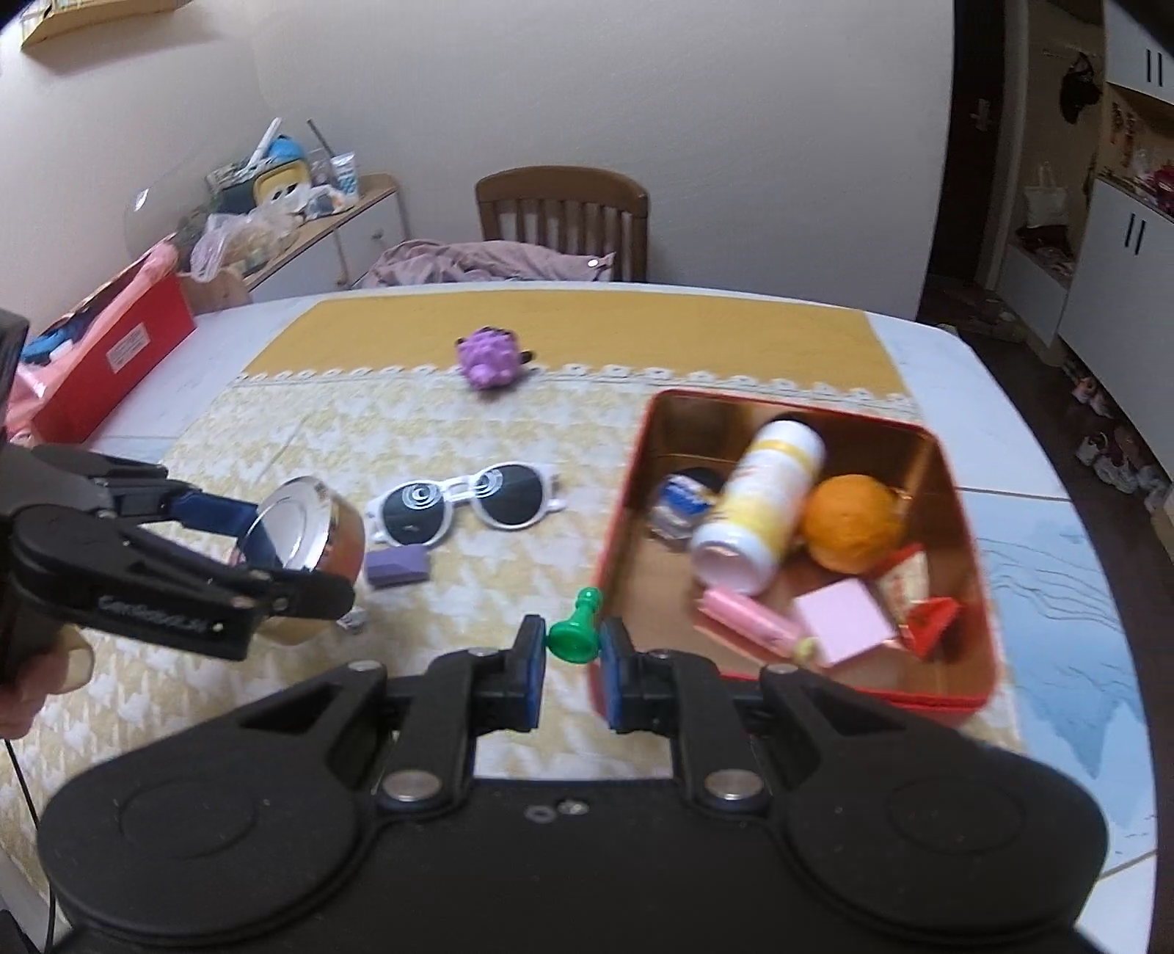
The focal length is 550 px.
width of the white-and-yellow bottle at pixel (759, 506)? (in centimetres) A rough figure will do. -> 4 centimetres
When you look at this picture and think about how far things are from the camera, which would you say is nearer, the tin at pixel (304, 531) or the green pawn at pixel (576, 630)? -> the green pawn
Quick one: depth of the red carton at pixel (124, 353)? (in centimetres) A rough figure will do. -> 54 centimetres
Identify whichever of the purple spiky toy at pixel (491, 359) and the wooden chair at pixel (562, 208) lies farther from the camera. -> the wooden chair
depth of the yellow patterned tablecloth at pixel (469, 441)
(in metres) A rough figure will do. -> 0.40 metres
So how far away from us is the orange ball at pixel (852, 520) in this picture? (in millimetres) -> 249 millimetres
